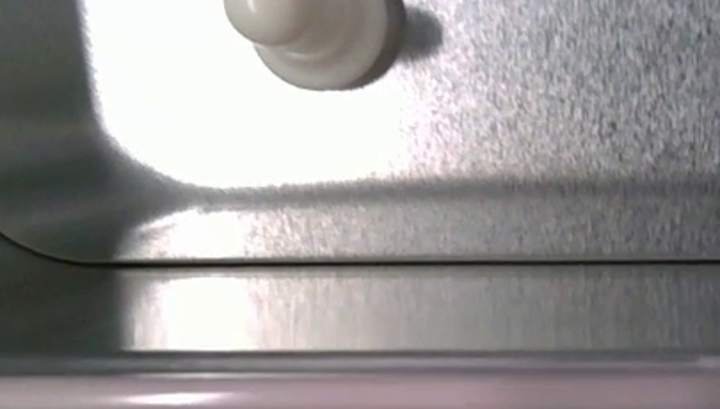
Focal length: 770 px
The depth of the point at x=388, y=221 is 9.7cm.
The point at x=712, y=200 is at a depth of 8.9cm.
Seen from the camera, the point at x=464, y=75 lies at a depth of 9.3cm.
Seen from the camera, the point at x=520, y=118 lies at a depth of 9.2cm.
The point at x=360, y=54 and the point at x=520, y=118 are 2.0cm apart.
